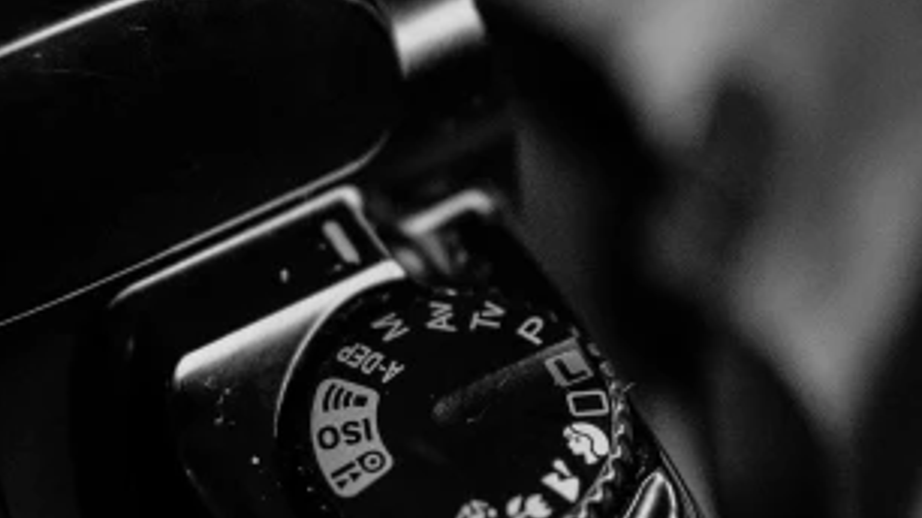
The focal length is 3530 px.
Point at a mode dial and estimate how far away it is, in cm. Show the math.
Location: (456, 435)
Opposite edges: (287, 383), (628, 486)
Size in the image = √((628 - 287)² + (486 - 383)²) = 356 px
Physical size ≈ 2.1 cm
Depth = focal length × physical size / size in the image = 3530 × 2.1 / 356 = 20.8 cm
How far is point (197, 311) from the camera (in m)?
0.21
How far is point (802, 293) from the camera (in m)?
0.29
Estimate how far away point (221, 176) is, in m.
0.21
